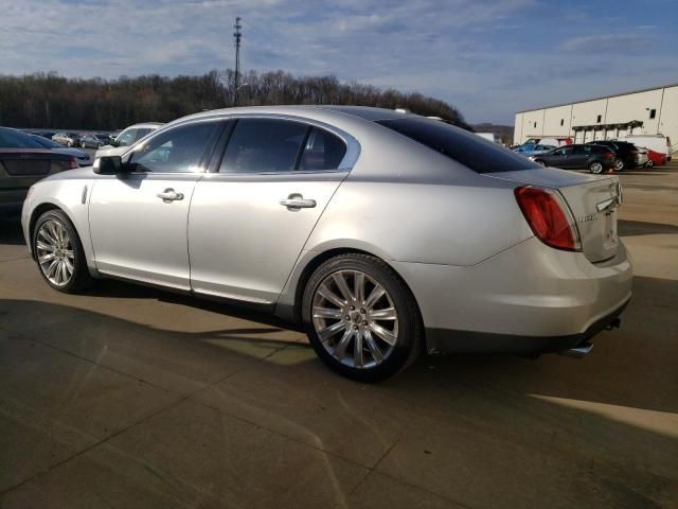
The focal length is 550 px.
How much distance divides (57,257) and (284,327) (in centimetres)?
221

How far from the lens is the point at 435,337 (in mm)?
2939

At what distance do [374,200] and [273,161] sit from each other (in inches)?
35.0

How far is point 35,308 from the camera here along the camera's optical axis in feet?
14.6

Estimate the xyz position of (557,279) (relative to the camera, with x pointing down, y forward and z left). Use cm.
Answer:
(12, 267, -106)

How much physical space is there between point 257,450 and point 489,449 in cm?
109

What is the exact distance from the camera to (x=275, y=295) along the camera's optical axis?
3.51m

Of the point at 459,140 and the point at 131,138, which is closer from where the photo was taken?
the point at 459,140

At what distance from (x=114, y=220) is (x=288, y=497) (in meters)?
2.85

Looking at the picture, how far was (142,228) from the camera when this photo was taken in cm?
411

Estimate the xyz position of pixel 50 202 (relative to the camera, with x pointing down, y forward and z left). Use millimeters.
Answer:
(-453, 4738, 2491)

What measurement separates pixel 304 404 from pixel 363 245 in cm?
92

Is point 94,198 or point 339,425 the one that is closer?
point 339,425

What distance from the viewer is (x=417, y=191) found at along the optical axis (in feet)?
9.61

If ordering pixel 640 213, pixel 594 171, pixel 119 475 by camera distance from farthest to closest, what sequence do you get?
1. pixel 594 171
2. pixel 640 213
3. pixel 119 475

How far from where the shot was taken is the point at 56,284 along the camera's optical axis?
483 centimetres

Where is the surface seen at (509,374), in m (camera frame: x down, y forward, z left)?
(0.75, 3.42, -1.06)

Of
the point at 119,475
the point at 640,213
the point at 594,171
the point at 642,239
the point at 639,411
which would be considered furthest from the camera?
the point at 594,171

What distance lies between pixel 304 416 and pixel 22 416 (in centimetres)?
144

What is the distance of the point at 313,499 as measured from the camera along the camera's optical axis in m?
2.22

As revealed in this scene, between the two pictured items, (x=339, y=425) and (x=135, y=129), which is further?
(x=135, y=129)

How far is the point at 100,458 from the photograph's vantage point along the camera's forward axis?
2469 mm

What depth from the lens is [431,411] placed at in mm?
2930
